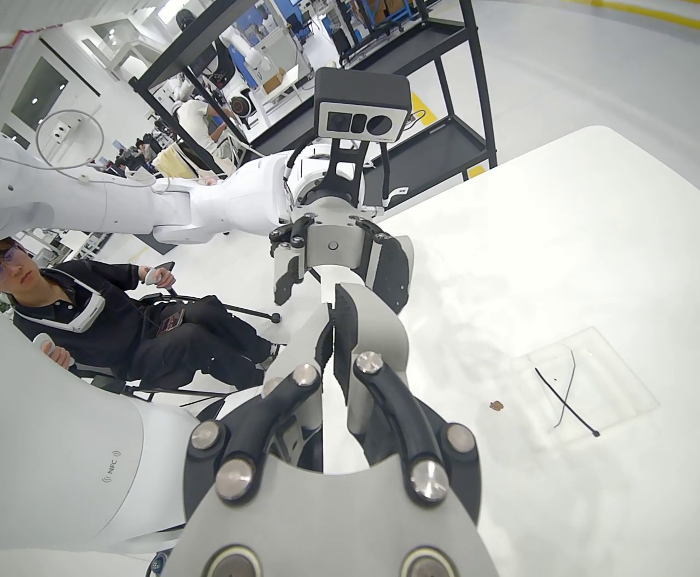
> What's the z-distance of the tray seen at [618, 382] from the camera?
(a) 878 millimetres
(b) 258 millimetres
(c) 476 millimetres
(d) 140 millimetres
(b) 258 millimetres
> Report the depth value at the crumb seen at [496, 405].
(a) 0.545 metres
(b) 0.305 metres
(b) 0.305 metres
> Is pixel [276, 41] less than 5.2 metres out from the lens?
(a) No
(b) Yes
(b) Yes
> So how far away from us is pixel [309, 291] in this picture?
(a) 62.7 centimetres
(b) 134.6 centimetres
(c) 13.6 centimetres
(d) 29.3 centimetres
(b) 134.6 centimetres
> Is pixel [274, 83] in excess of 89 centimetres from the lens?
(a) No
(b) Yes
(b) Yes
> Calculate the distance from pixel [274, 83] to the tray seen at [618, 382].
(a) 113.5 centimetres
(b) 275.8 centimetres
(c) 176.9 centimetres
(b) 275.8 centimetres
